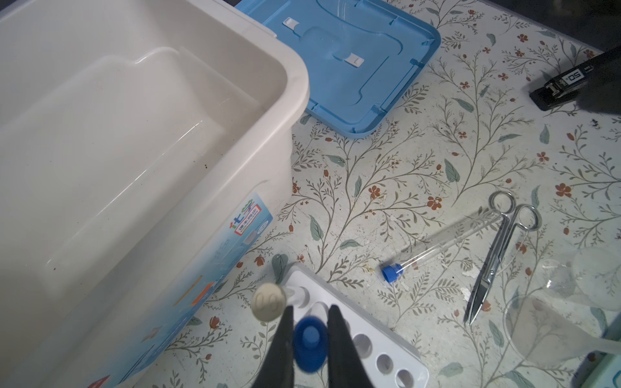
In the image, which vertical direction moves the gripper toward the black stapler at [568, 83]? up
Seen from the wrist camera, is moving the blue-capped test tube at [311, 339] toward the black stapler at [568, 83] a move to the right or to the left? right
If the black stapler at [568, 83] is the reference, is the blue-capped test tube at [311, 339] closer to the camera or farther away? closer
On the screen, to get to the blue-capped test tube at [311, 339], which vertical direction does the black stapler at [568, 83] need to take? down
